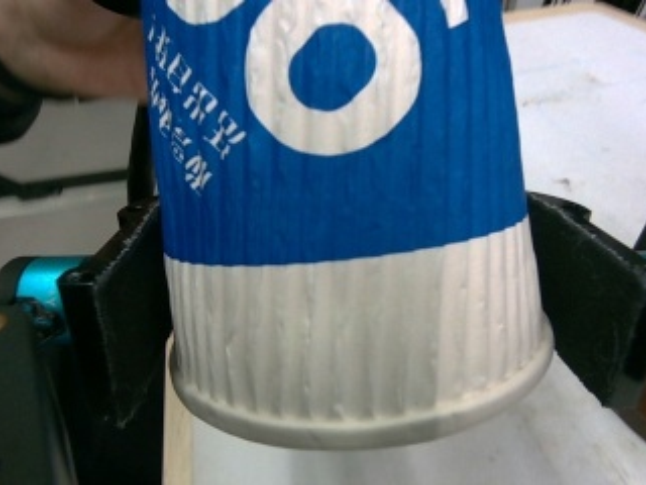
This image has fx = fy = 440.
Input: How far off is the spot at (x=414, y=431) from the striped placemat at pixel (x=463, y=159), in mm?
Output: not in this picture
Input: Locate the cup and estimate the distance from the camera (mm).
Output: (x=340, y=203), 66mm
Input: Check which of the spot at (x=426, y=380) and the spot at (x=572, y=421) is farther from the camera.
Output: spot at (x=572, y=421)
